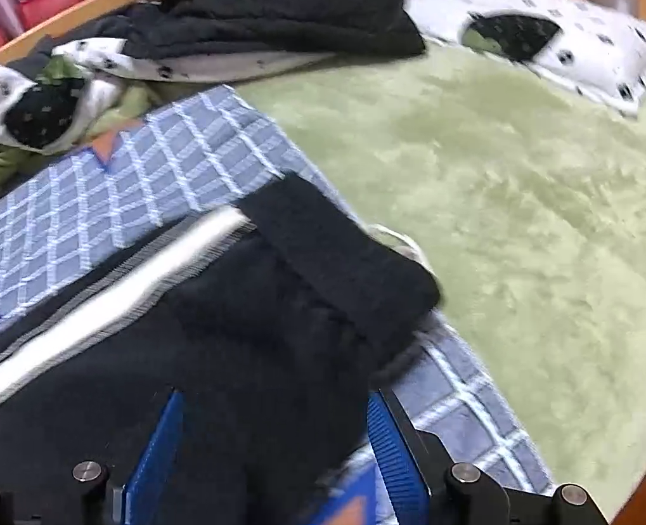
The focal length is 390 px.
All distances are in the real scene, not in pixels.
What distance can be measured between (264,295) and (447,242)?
0.143 metres

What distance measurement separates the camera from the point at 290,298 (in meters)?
0.210

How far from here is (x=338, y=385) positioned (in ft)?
0.619

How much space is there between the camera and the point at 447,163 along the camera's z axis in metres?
0.355

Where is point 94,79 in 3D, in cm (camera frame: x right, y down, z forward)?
(-40.1, -34.7, 56.8)

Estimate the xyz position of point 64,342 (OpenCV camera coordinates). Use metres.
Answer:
(-0.188, 0.056, 0.237)

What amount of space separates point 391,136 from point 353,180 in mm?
95

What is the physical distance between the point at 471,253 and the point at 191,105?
1.396 feet

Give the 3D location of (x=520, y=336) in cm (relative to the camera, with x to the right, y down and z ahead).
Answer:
(12.3, 4.2, 21.6)

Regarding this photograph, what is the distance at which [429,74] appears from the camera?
1.784ft

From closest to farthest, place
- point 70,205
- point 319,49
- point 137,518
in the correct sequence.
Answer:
point 137,518, point 70,205, point 319,49

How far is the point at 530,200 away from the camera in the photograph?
0.302 meters

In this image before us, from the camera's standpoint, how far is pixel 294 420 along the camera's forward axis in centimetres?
18.4

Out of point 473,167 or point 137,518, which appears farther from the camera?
point 473,167

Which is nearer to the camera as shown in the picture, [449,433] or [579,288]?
[449,433]

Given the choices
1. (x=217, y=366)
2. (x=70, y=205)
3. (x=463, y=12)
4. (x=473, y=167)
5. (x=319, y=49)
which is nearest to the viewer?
(x=217, y=366)

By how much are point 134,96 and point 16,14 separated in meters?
1.748

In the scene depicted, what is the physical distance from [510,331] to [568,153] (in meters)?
0.254

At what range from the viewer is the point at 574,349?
203mm

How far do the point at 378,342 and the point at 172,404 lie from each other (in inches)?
4.41

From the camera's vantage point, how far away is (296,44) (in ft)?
1.894

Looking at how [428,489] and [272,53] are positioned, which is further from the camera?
[272,53]

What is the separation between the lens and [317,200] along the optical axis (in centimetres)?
24.9
